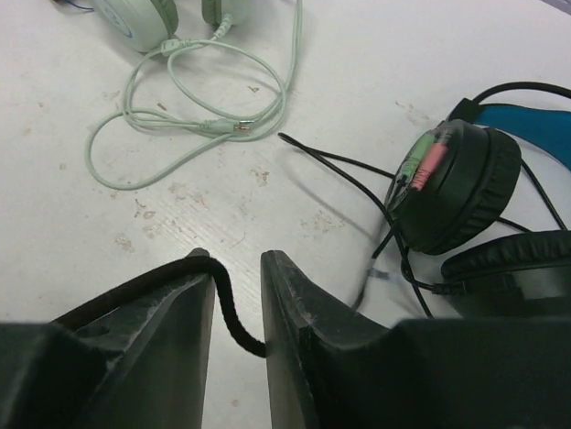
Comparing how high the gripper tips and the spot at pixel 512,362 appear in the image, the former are higher.
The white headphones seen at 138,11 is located 285 mm from the end effector's fingertips.
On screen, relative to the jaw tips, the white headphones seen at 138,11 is higher.
